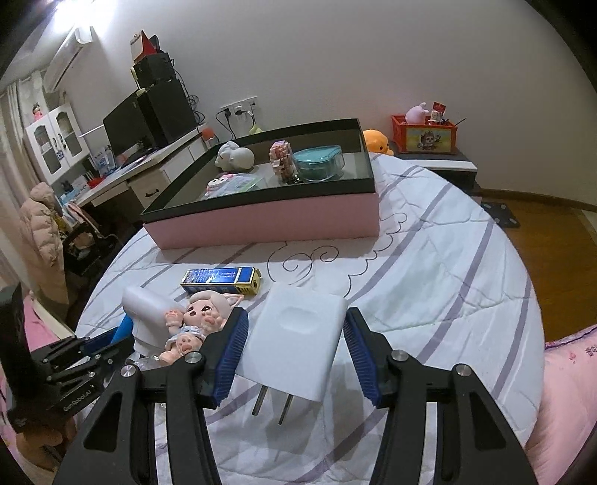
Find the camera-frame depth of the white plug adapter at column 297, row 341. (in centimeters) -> Approximately 9.3 cm.
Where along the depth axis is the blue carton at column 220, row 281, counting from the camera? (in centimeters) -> Approximately 19.7 cm.
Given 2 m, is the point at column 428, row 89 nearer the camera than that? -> Yep.
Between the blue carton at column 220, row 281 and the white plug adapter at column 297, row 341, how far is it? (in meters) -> Approximately 0.124 m.
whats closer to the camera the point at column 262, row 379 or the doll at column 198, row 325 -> The point at column 262, row 379.
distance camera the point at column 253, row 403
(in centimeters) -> Approximately 12.6 cm.
